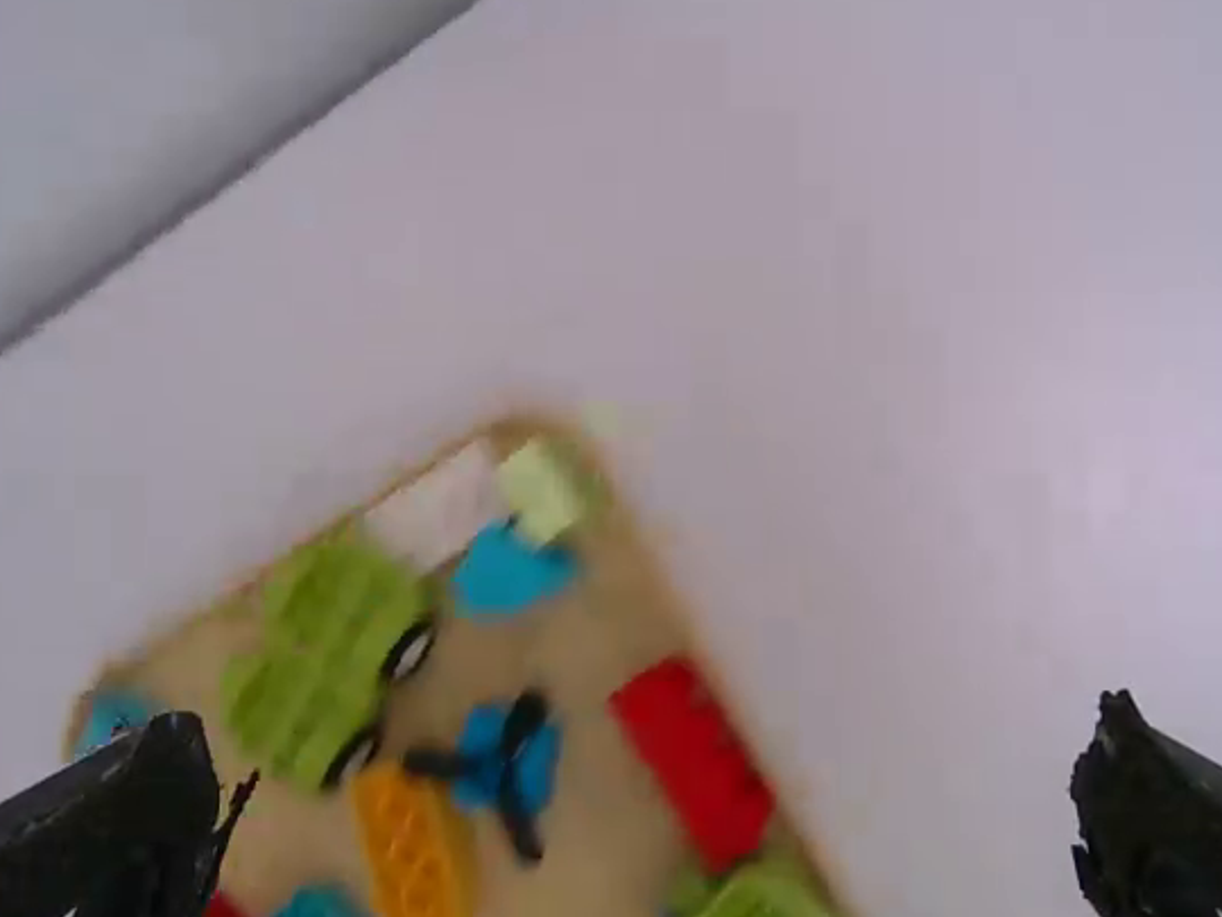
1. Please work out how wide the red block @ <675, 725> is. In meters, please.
0.028 meters
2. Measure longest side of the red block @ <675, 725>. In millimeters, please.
65 millimeters
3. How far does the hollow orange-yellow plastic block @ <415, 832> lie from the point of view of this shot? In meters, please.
0.314 meters
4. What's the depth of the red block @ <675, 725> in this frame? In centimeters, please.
28.8 centimeters
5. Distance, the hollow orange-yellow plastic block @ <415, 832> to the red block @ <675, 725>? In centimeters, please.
10.6 centimeters
